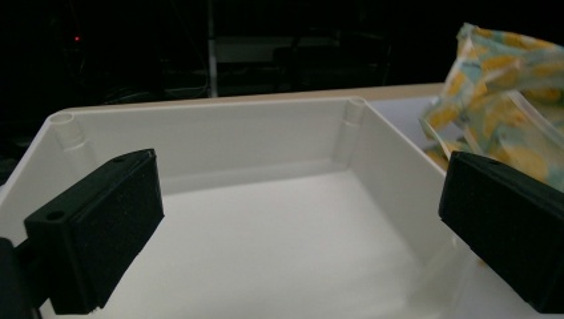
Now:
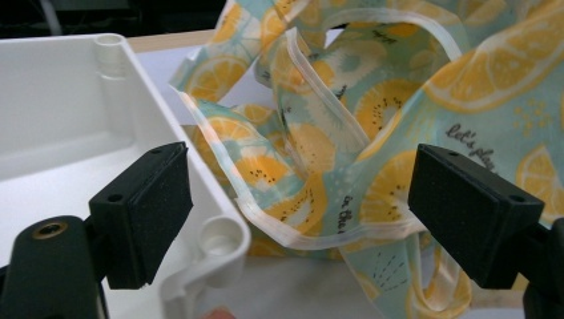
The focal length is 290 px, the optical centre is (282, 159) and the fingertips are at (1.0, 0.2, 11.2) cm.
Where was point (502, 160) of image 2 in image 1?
out of view
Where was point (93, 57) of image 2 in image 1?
[343, 111]
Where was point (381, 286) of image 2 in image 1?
out of view
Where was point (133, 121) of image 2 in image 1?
[353, 153]
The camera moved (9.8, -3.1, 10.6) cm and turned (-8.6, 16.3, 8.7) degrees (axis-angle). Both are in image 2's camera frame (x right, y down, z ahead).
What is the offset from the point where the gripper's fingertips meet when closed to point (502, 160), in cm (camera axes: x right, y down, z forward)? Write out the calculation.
In image 1: out of view, so can't triangulate
Estimated depth ~ 12.0 cm
Right of the camera = (x - centre x) * depth / focal length = (502 - 282) * 12.0 / 290 = 9.1 cm
Down from the camera = (y - centre y) * depth / focal length = (160 - 159) * 12.0 / 290 = 0.0 cm
Offset = (right, down, depth) - fingertips = (9.1, 0.0, 12.0) - (1.0, 0.2, 11.2) = (8.1, -0.2, 0.8) cm
Would closing now pinch that exact spot? no
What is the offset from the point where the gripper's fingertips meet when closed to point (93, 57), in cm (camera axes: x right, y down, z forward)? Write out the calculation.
In image 1: (343, 111)
Lens distortion: small
Without the rotation = (343, 111) rotated by (8.6, -16.3, -8.7) degrees = (249, 63)
Parallax in x = 249 - 93 = 156 px
Pixels from centre = 249 - 282 = -33 px
Depth = (focal length * move right - pixels from centre * move ahead) / parallax = (290 * 9.8 - (-33) * 10.6) / 156 = (2842 - (-349.8)) / 156 = 3191.8 / 156 = 20.5 cm
Right of the camera ~ -13.5 cm
Down from the camera ~ -7.3 cm
Offset = (right, down, depth) - fingertips = (-13.5, -7.3, 20.5) - (1.0, 0.2, 11.2) = (-14.5, -7.5, 9.3) cm
Would closing now pinch that exact spot? no
